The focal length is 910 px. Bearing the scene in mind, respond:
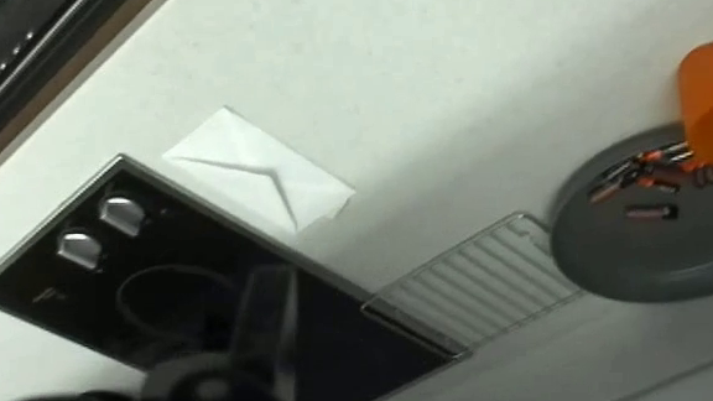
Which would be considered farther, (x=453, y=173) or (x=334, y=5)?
(x=453, y=173)

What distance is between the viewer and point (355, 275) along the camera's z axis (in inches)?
38.77

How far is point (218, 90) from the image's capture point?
783mm

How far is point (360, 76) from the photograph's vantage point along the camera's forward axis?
0.774m

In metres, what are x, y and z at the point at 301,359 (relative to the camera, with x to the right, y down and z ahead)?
(-0.067, 0.192, 1.098)

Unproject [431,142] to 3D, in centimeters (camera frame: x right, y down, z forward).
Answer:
(6.9, -5.3, 83.7)

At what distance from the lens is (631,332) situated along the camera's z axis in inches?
41.24

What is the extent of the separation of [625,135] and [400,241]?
253 millimetres

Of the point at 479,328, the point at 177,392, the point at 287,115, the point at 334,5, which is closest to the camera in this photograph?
the point at 177,392

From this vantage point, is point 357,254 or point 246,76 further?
point 357,254

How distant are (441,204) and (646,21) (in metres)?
0.269

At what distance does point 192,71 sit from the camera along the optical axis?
2.514 feet

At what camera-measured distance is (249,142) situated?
83.2cm

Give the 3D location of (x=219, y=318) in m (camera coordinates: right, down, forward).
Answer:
(-0.155, 0.134, 1.034)

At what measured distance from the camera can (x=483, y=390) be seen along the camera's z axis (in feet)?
3.793

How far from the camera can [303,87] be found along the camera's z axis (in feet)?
2.567

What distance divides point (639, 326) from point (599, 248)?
16.8 cm

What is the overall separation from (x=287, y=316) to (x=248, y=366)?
0.67 inches

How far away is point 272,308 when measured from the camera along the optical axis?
14.0 centimetres

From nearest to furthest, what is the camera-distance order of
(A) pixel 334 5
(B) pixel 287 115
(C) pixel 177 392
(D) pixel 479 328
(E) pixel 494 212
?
1. (C) pixel 177 392
2. (A) pixel 334 5
3. (B) pixel 287 115
4. (E) pixel 494 212
5. (D) pixel 479 328

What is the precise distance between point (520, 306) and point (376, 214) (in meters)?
0.226

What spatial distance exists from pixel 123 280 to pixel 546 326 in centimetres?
48.0
